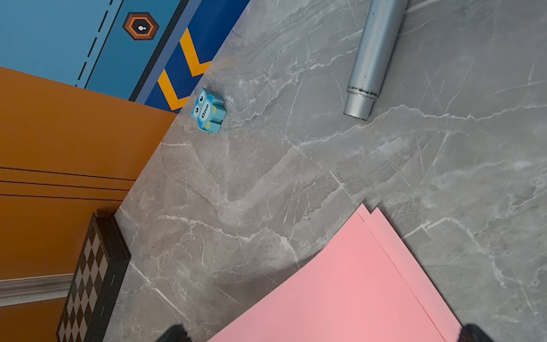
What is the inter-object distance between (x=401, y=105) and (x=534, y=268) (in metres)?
0.163

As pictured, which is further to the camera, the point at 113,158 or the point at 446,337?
the point at 113,158

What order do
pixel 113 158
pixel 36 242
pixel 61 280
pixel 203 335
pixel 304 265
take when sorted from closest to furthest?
1. pixel 304 265
2. pixel 203 335
3. pixel 113 158
4. pixel 36 242
5. pixel 61 280

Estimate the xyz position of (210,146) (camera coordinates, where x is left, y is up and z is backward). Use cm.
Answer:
(9.5, 3.7, -53.4)

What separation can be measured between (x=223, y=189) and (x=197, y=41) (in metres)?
0.242

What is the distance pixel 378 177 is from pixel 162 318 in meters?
0.457

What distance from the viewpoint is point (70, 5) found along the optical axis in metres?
0.465

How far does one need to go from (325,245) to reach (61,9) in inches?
17.64

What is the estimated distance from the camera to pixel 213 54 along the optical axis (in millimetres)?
581

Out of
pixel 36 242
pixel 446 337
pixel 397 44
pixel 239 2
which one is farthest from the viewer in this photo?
pixel 36 242

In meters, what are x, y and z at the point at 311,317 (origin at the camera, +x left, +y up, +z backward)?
(-0.043, -0.144, -0.340)

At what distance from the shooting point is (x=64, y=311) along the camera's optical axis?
2.796 feet

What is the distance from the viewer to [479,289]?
222 mm

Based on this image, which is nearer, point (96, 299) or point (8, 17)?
point (8, 17)

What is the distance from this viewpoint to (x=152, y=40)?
1.748 feet

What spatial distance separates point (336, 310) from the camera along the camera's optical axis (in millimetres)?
317

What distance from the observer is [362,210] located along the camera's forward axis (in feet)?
0.999

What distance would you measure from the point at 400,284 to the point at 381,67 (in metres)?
0.186

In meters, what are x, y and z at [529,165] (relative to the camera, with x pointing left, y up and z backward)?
(-0.186, 0.004, -0.206)

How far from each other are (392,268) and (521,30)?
210mm

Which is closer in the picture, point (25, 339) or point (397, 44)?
point (397, 44)

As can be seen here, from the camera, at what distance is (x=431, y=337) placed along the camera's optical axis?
0.805ft

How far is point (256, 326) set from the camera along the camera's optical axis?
0.401 metres
